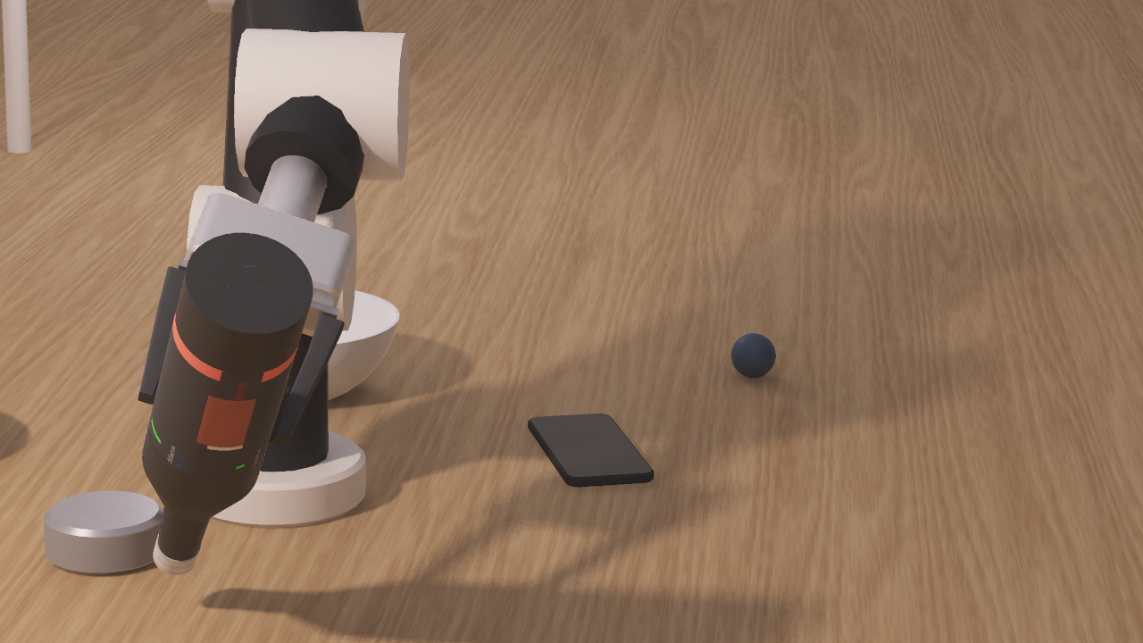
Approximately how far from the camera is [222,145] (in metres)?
3.058

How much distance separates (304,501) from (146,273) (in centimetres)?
70.6

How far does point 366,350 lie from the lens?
2106mm

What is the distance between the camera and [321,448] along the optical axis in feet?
6.258

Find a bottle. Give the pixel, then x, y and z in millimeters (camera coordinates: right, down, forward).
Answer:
(221,384), at (-208, 38, 1502)

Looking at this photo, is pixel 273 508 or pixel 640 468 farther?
pixel 640 468

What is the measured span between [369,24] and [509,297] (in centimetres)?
147.6

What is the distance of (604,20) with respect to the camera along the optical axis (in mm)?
3945

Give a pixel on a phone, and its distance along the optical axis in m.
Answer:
(589,450), 2.028 m

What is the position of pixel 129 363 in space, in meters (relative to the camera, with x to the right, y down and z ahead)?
(-0.393, 0.037, 2.239)

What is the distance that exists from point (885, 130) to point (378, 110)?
5.191ft

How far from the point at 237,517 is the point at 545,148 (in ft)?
4.216

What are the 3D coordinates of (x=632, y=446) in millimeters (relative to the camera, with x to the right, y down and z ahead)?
(50, 101, 2041)

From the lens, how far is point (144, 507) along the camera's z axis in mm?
1809

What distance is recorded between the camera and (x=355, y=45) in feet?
5.793

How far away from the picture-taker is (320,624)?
1.707 meters

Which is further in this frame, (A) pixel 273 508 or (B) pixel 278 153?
(A) pixel 273 508

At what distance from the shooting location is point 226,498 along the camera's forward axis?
63.02 inches

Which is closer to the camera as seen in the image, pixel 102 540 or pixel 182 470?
pixel 182 470
